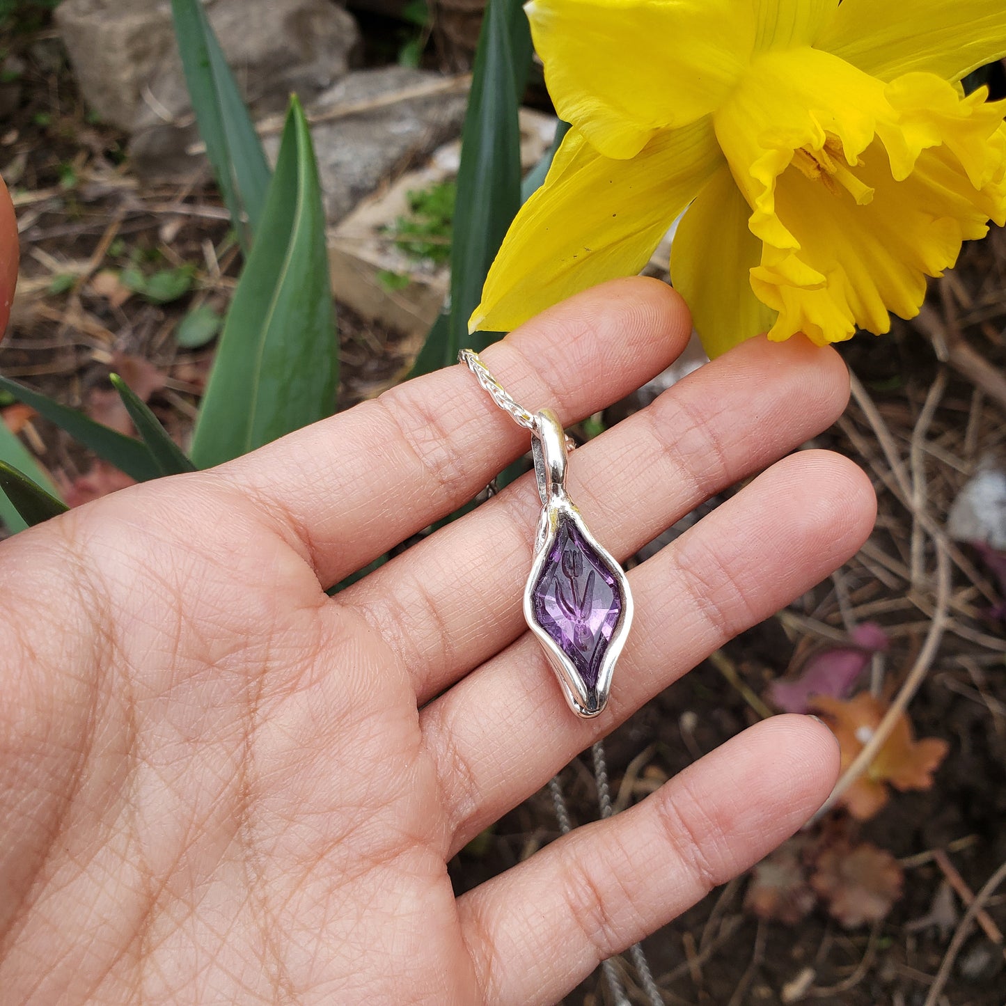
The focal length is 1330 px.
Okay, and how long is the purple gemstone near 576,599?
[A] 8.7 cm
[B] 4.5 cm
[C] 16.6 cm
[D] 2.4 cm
D
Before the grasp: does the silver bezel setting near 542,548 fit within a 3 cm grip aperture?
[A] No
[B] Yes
B
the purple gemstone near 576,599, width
1.2 cm.
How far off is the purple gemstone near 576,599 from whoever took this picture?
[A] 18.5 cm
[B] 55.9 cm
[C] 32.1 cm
A
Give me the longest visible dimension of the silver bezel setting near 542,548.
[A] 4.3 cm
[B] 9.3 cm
A
